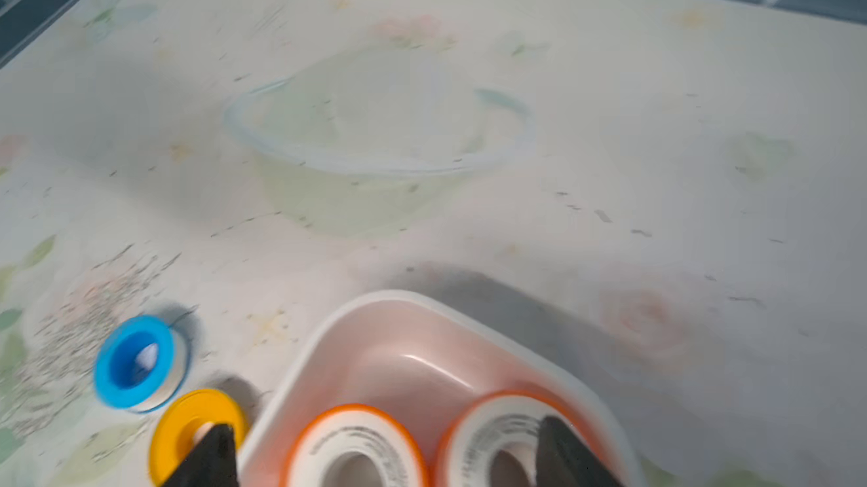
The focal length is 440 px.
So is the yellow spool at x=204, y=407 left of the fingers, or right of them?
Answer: Going by the photo, left.
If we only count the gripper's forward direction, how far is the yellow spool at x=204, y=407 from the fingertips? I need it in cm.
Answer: Close to 12.3 centimeters.
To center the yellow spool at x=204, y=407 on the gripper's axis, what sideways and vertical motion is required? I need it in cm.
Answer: It's 10.6 centimeters left and 14.7 centimeters down in the gripper's frame.
